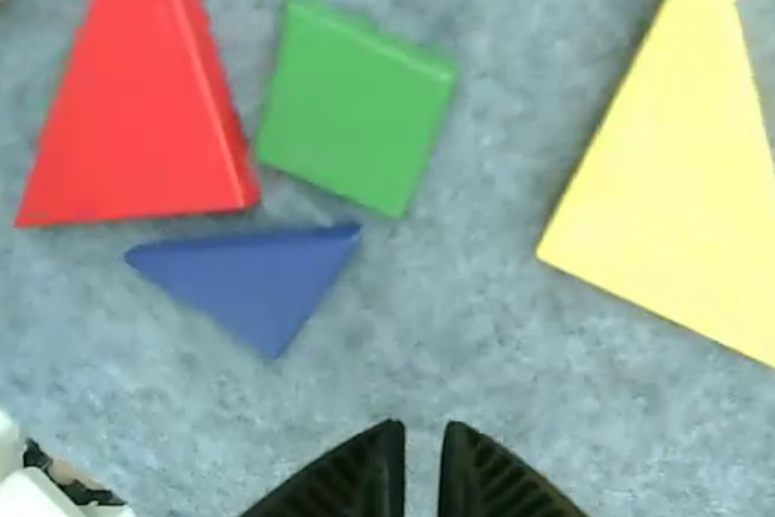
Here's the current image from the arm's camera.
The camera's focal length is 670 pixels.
Input: If the camera had to face the red triangle at 141,141 squarely, which way would it rotate, left or right?
Output: left
Input: If y increases upward from the bottom of the image, is the y of the red triangle at 141,141 minus the y of the yellow triangle at 668,220 positive or negative?
Output: positive
Input: Suppose a gust pushed the green square leftward in the camera's view. Would that bring it nearer to the red triangle at 141,141 side to side?
Output: yes
Input: To approach the green square from the side away from the yellow triangle at 668,220, do I come in from the right or left, in the camera view?
Output: left
Input: Which way would a fan aimed from the yellow triangle at 668,220 at the dark blue triangle at 260,284 push the air, right or left as seen by the camera?
Output: left
